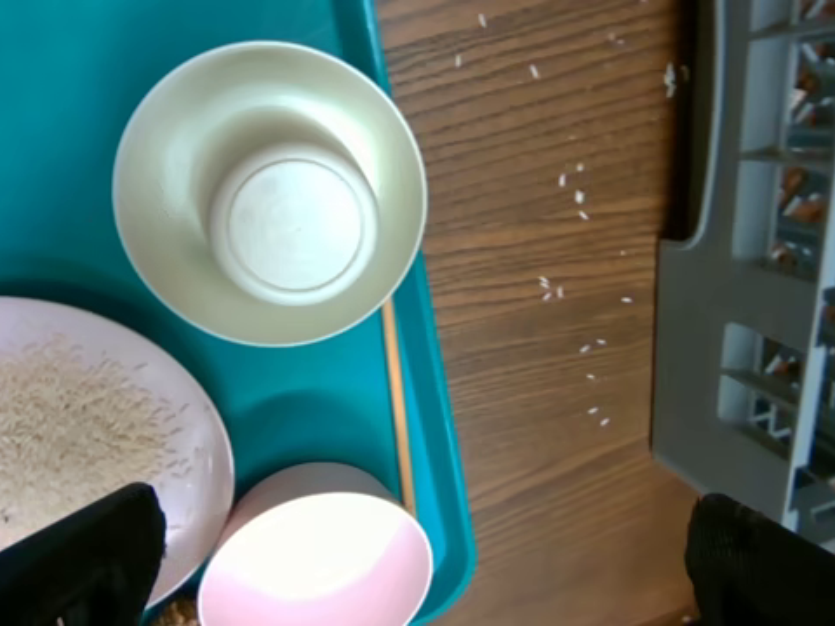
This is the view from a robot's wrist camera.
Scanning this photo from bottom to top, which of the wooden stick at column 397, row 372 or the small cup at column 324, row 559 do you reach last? the wooden stick
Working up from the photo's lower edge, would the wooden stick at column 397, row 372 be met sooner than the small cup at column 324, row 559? no
